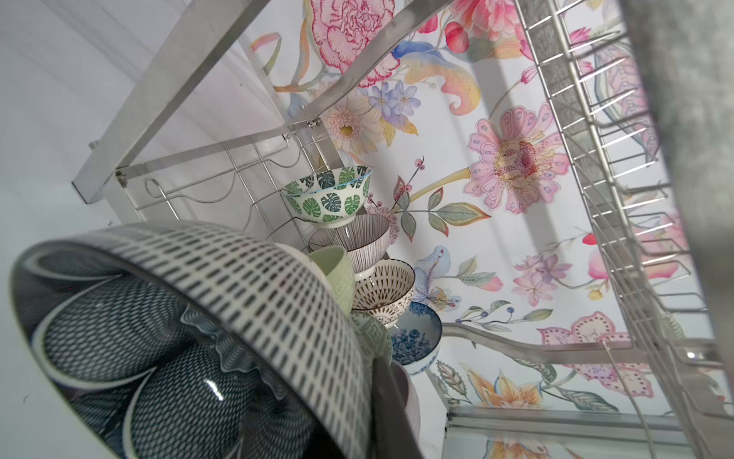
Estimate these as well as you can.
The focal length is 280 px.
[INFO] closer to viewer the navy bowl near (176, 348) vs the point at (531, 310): The navy bowl near (176, 348)
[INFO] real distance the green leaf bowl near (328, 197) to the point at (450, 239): 11.3 inches
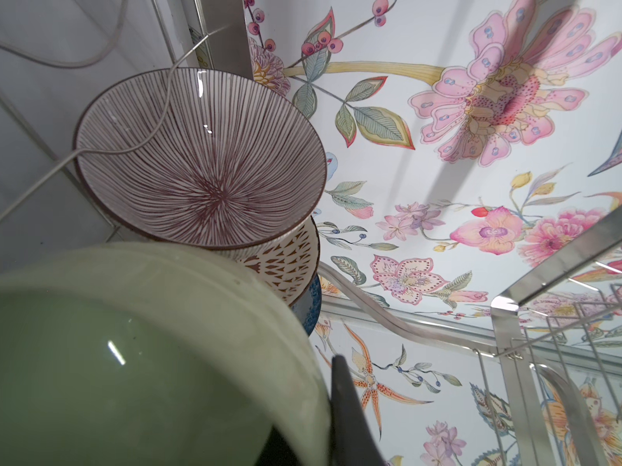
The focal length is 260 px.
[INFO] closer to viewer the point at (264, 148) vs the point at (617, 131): The point at (264, 148)
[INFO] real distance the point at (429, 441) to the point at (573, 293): 14.4 inches
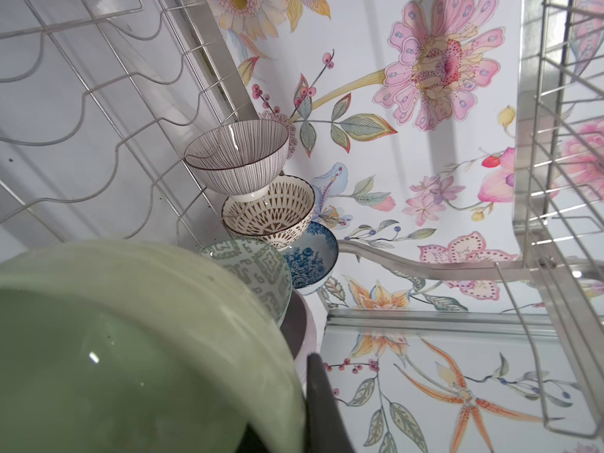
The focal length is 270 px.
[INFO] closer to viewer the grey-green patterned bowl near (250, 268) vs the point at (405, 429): The grey-green patterned bowl near (250, 268)
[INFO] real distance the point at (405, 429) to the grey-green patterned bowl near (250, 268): 18.1 inches
